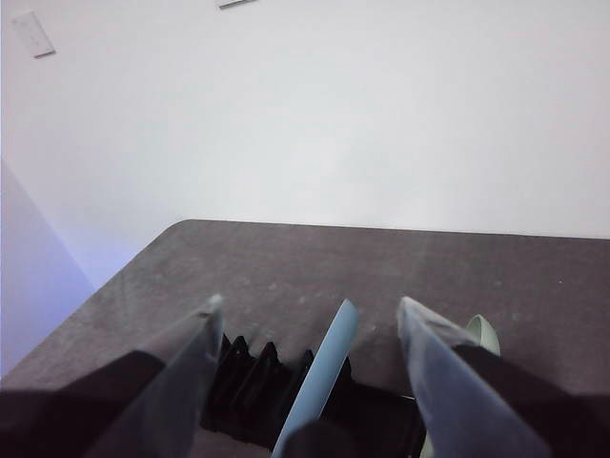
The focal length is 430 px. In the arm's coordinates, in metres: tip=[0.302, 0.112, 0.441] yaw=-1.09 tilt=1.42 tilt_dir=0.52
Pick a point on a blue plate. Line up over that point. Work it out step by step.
Blue plate: at (325, 367)
Where the gripper would land: below the image
Error right in the image ≈ -0.035 m
Error up in the image ≈ 0.195 m
Image right, in the arm's axes = (cos(yaw), sin(yaw)) = (cos(-1.09), sin(-1.09)) = (0.462, -0.887)
Image up, in the arm's axes = (-sin(yaw), cos(yaw)) = (0.887, 0.462)
Move = error right · image right + error up · image up = -0.035 · (0.462, -0.887) + 0.195 · (0.887, 0.462) = (0.157, 0.121) m
Target = tip + move = (0.302, 0.112) + (0.157, 0.121) = (0.459, 0.233) m
Length of the move = √(0.157² + 0.121²) = 0.198 m
Lined up to begin with (within 0.02 m)? 0.198 ≥ 0.02, so no
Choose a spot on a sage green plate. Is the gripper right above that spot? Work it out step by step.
Sage green plate: at (481, 333)
Where the gripper would land: below the image
Error right in the image ≈ 0.116 m
Error up in the image ≈ 0.198 m
Image right, in the arm's axes = (cos(yaw), sin(yaw)) = (cos(-1.09), sin(-1.09)) = (0.462, -0.887)
Image up, in the arm's axes = (-sin(yaw), cos(yaw)) = (0.887, 0.462)
Move = error right · image right + error up · image up = 0.116 · (0.462, -0.887) + 0.198 · (0.887, 0.462) = (0.229, -0.011) m
Target = tip + move = (0.302, 0.112) + (0.229, -0.011) = (0.531, 0.101) m
Length of the move = √(0.229² + (-0.011)²) = 0.229 m
Lined up (within 0.02 m)? 0.229 ≥ 0.02, so no
